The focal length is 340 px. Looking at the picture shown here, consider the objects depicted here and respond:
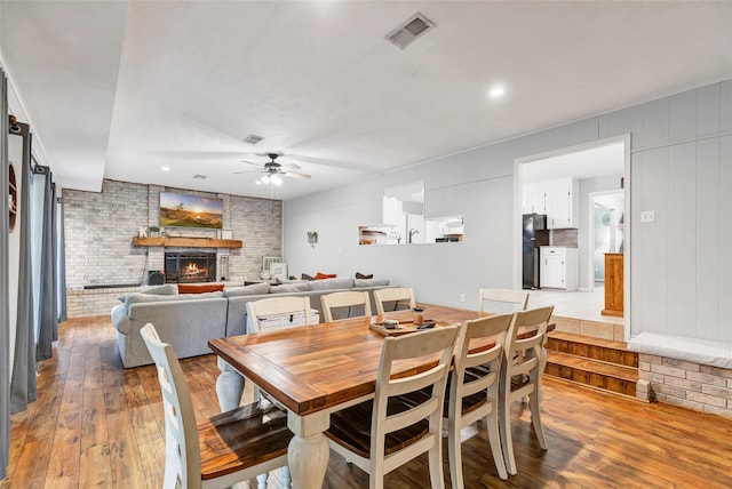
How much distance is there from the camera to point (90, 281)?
6938mm

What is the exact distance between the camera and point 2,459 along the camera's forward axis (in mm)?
1897

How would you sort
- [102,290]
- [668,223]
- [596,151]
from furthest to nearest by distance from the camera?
[102,290] > [596,151] > [668,223]

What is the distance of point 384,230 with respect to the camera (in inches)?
287

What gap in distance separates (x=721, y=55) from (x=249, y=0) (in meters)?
3.45

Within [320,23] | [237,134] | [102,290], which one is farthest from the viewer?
[102,290]

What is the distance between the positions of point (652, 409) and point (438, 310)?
73.5 inches

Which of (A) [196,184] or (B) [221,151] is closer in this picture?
(B) [221,151]

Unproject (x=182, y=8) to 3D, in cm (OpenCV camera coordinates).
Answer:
(-112, -144, 207)

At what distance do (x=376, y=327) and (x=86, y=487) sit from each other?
5.78 feet

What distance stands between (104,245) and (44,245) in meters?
3.50

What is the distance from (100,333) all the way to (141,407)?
3270 mm

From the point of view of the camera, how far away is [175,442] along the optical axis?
52.6 inches

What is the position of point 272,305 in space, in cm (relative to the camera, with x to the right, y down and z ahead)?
(-60, 40, 220)

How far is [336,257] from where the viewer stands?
24.6 feet

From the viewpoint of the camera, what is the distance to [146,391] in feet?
10.0

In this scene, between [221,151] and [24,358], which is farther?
[221,151]

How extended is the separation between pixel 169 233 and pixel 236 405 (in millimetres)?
7178

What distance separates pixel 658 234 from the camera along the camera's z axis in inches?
130

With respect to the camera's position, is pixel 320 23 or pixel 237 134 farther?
pixel 237 134

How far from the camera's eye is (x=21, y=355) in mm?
2561

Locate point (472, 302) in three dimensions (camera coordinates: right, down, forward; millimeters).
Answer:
(1524, 823, 4852)

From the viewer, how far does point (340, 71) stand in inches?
111
